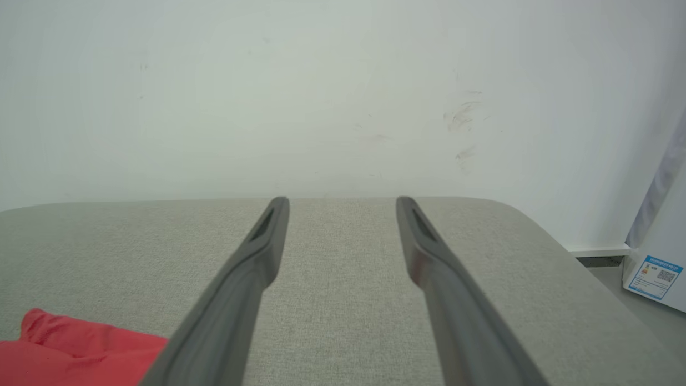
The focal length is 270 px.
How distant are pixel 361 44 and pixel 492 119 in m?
0.342

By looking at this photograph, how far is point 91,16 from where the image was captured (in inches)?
22.13

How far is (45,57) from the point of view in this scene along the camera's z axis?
1.968 ft

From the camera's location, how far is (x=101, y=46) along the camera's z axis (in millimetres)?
586

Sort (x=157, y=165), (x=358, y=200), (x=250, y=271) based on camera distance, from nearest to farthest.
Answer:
1. (x=250, y=271)
2. (x=358, y=200)
3. (x=157, y=165)

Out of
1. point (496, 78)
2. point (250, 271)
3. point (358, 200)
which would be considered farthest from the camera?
point (496, 78)

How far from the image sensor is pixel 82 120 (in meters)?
0.664

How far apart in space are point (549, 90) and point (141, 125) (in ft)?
3.161

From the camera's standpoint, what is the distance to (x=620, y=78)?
56.7 cm

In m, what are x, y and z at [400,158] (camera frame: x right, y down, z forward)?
(0.142, -0.086, 0.674)

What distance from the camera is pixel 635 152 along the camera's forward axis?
0.631 m

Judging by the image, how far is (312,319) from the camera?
262 mm

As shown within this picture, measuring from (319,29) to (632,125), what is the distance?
744 millimetres

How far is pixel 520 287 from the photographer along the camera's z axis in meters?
0.301

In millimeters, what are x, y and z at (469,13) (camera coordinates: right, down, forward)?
(254, -362, 537)

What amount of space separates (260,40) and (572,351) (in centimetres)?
69.3

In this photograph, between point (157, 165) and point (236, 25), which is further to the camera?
point (157, 165)

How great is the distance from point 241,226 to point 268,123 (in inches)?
12.44

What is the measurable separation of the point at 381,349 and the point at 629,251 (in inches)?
35.02

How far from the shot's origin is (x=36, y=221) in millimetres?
460

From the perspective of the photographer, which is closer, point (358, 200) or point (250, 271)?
point (250, 271)

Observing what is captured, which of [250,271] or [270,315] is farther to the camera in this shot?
[270,315]

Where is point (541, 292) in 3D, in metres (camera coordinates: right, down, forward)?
(0.219, 0.110, 0.297)
